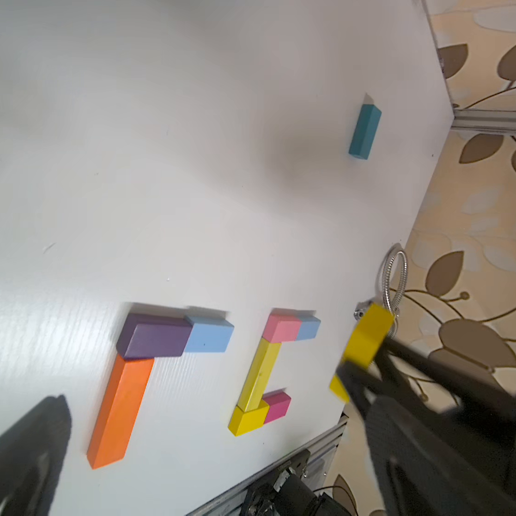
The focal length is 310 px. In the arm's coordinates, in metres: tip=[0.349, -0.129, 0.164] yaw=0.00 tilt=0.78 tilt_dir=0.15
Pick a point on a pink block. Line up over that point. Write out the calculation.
Pink block: at (282, 326)
Spot straight below the gripper: (55, 259)
Gap right in the image ≈ 0.231 m
Gap up in the image ≈ -0.153 m
Image right, in the arm's axes = (cos(yaw), sin(yaw)) = (cos(0.00), sin(0.00)) = (1.000, 0.000)
Image up, in the arm's axes = (-sin(yaw), cos(yaw)) = (0.000, 1.000)
Move = gap right × image right + gap up × image up = 0.231 × (1.000, 0.000) + (-0.153) × (0.000, 1.000) = (0.231, -0.153) m
New position = tip + move = (0.349, -0.129) + (0.231, -0.153) = (0.580, -0.282) m
Distance to move = √(0.231² + (-0.153)²) = 0.277 m
Lined up before moving (within 0.02 m)? 0.277 ≥ 0.02, so no
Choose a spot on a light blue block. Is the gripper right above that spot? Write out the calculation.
Light blue block: at (212, 330)
Spot straight below the gripper: (55, 259)
Gap right in the image ≈ 0.116 m
Gap up in the image ≈ -0.100 m
Image right, in the arm's axes = (cos(yaw), sin(yaw)) = (cos(0.00), sin(0.00)) = (1.000, 0.000)
Image up, in the arm's axes = (-sin(yaw), cos(yaw)) = (0.000, 1.000)
Move = gap right × image right + gap up × image up = 0.116 × (1.000, 0.000) + (-0.100) × (0.000, 1.000) = (0.116, -0.100) m
New position = tip + move = (0.349, -0.129) + (0.116, -0.100) = (0.465, -0.229) m
Distance to move = √(0.116² + (-0.100)²) = 0.153 m
Lined up (within 0.02 m)? 0.153 ≥ 0.02, so no
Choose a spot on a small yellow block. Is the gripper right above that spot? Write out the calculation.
Small yellow block: at (249, 420)
Spot straight below the gripper: (55, 259)
Gap right in the image ≈ 0.180 m
Gap up in the image ≈ -0.265 m
Image right, in the arm's axes = (cos(yaw), sin(yaw)) = (cos(0.00), sin(0.00)) = (1.000, 0.000)
Image up, in the arm's axes = (-sin(yaw), cos(yaw)) = (0.000, 1.000)
Move = gap right × image right + gap up × image up = 0.180 × (1.000, 0.000) + (-0.265) × (0.000, 1.000) = (0.180, -0.265) m
New position = tip + move = (0.349, -0.129) + (0.180, -0.265) = (0.529, -0.394) m
Distance to move = √(0.180² + (-0.265)²) = 0.320 m
Lined up (within 0.02 m)? 0.320 ≥ 0.02, so no
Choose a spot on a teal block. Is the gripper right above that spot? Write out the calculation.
Teal block: at (369, 116)
Spot straight below the gripper: (55, 259)
Gap right in the image ≈ 0.373 m
Gap up in the image ≈ 0.074 m
Image right, in the arm's axes = (cos(yaw), sin(yaw)) = (cos(0.00), sin(0.00)) = (1.000, 0.000)
Image up, in the arm's axes = (-sin(yaw), cos(yaw)) = (0.000, 1.000)
Move = gap right × image right + gap up × image up = 0.373 × (1.000, 0.000) + 0.074 × (0.000, 1.000) = (0.373, 0.074) m
New position = tip + move = (0.349, -0.129) + (0.373, 0.074) = (0.722, -0.055) m
Distance to move = √(0.373² + 0.074²) = 0.380 m
Lined up (within 0.02 m)? 0.380 ≥ 0.02, so no
